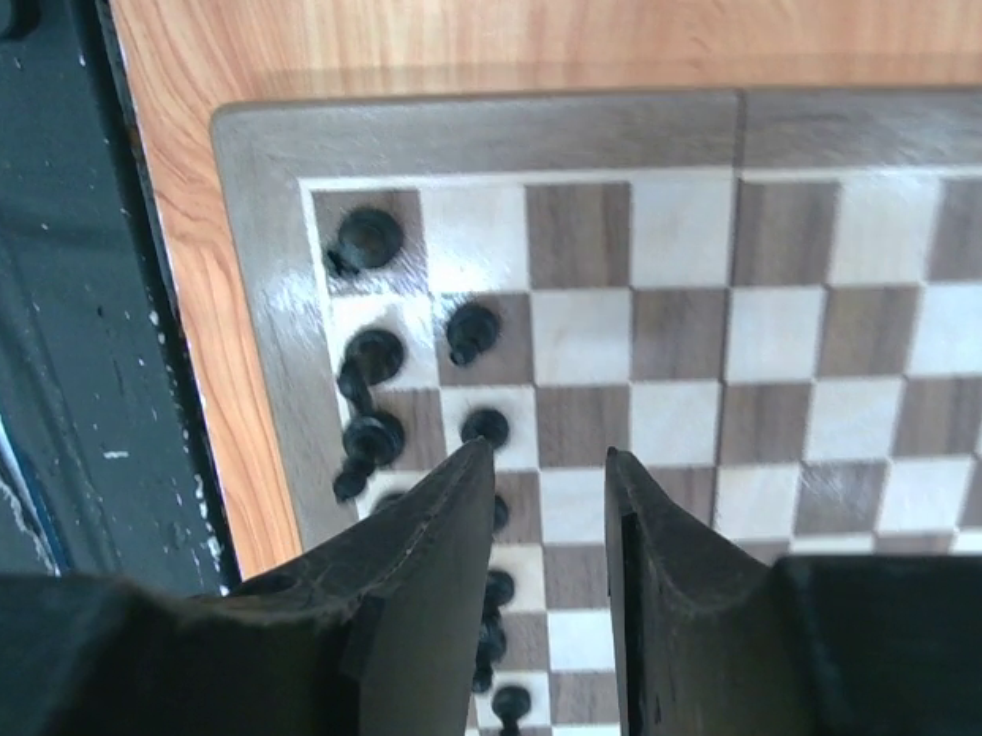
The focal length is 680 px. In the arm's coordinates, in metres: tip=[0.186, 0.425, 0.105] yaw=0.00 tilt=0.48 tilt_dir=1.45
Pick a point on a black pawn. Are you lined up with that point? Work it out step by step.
Black pawn: at (475, 325)
Spot straight below the gripper: (543, 353)
Gap right in the image ≈ -0.020 m
Gap up in the image ≈ 0.010 m
Image right, in the arm's axes = (cos(yaw), sin(yaw)) = (cos(0.00), sin(0.00)) = (1.000, 0.000)
Image up, in the arm's axes = (-sin(yaw), cos(yaw)) = (0.000, 1.000)
Move = gap right × image right + gap up × image up = -0.020 × (1.000, 0.000) + 0.010 × (0.000, 1.000) = (-0.020, 0.010) m
Goal = tip + move = (0.186, 0.425) + (-0.020, 0.010) = (0.166, 0.435) m
Distance to move = √((-0.020)² + 0.010²) = 0.022 m
Lined up (within 0.02 m)? 0.022 ≥ 0.02, so no
